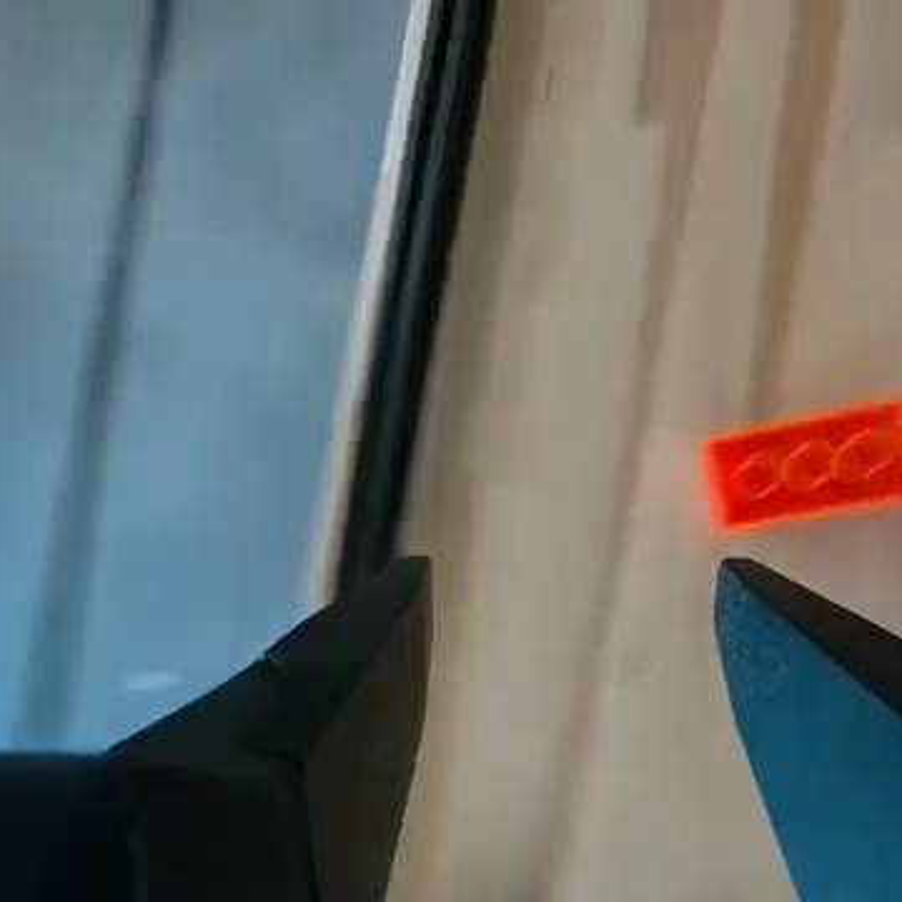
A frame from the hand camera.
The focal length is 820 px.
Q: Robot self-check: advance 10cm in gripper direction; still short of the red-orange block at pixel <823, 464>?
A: Yes.
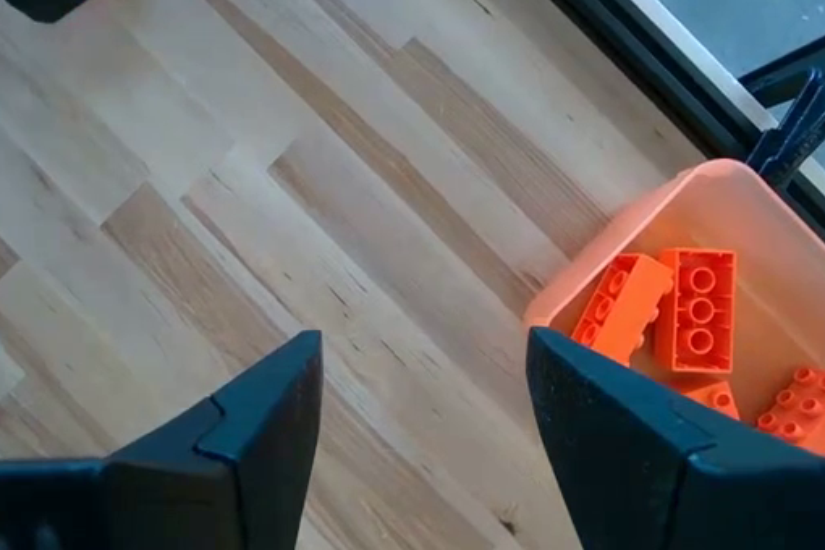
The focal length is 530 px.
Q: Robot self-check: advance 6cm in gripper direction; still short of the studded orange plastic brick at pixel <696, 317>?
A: Yes.
